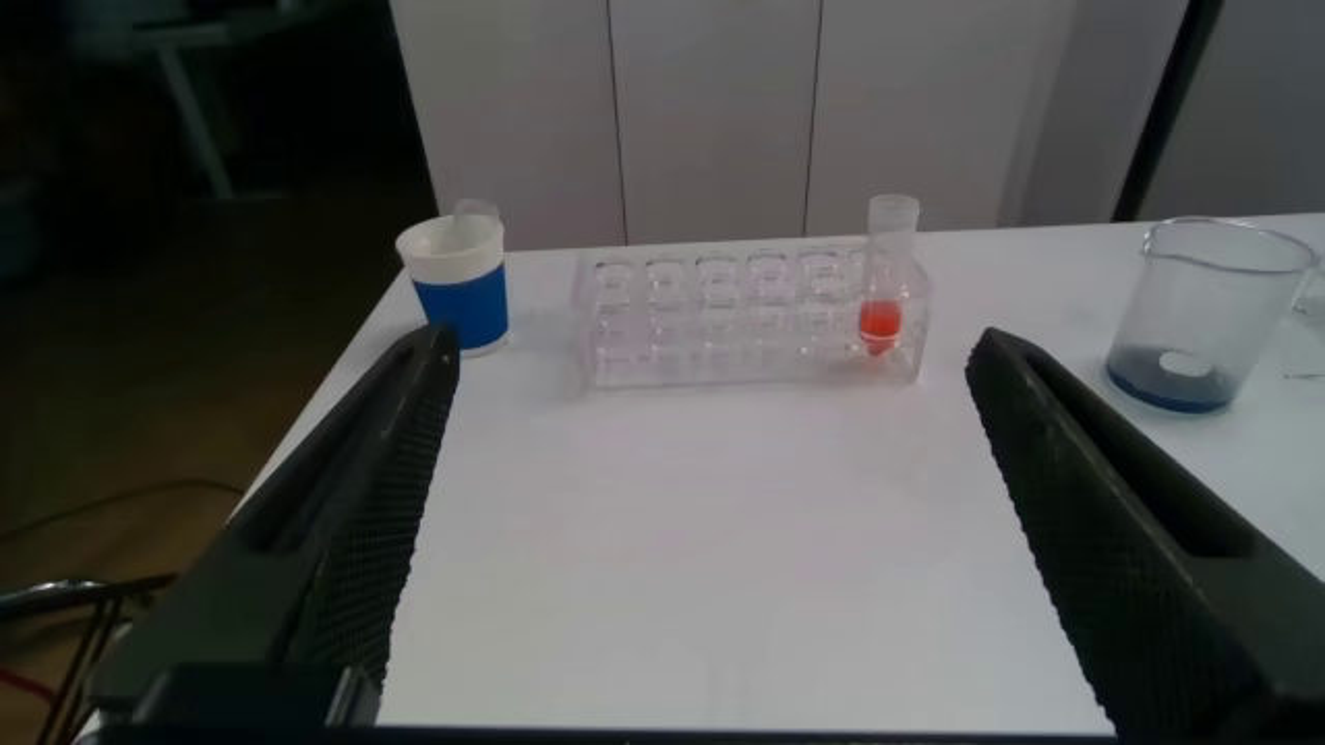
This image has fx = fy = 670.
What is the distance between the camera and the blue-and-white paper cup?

~46.6 centimeters.

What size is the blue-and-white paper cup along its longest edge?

~10.8 centimeters.

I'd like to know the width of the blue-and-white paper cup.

~6.1 centimeters.

